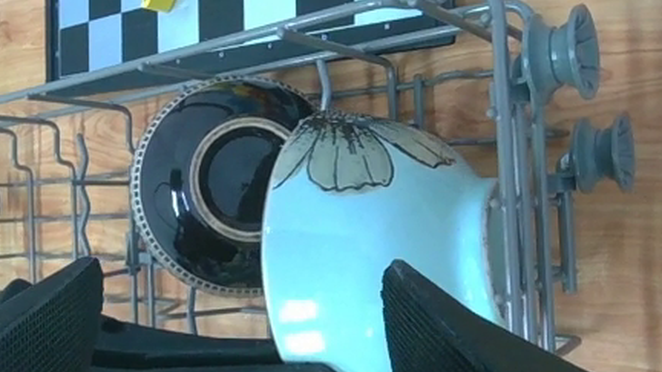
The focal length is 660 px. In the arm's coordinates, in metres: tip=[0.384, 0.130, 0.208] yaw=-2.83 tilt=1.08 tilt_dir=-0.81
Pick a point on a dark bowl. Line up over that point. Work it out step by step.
Dark bowl: pixel (216, 135)
Where the gripper would land: (519, 246)
Error right in the image ≈ -0.094 m
Error up in the image ≈ 0.048 m
Image right, in the arm's axes = (cos(yaw), sin(yaw)) = (cos(-2.83), sin(-2.83)) = (-0.952, -0.307)
Image up, in the arm's axes = (-sin(yaw), cos(yaw)) = (0.307, -0.952)
Move = error right · image right + error up · image up = -0.094 · (-0.952, -0.307) + 0.048 · (0.307, -0.952) = (0.104, -0.017) m
Goal = tip + move = (0.384, 0.130) + (0.104, -0.017) = (0.488, 0.113) m
Length of the move = √(0.104² + (-0.017)²) = 0.105 m
Lined up already (within 0.02 m)? 0.105 ≥ 0.02, so no
